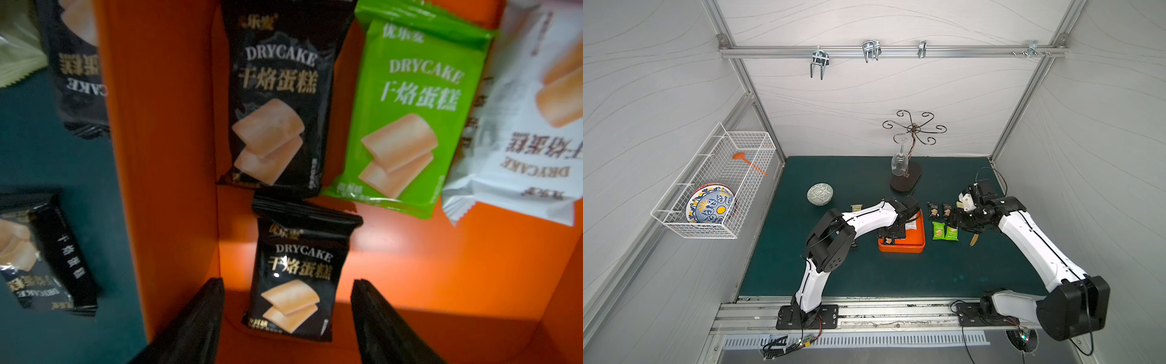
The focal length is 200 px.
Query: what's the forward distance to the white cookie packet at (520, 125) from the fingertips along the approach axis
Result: Approximately 0.5 in.
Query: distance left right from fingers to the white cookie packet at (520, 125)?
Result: Right: 3.4 in.
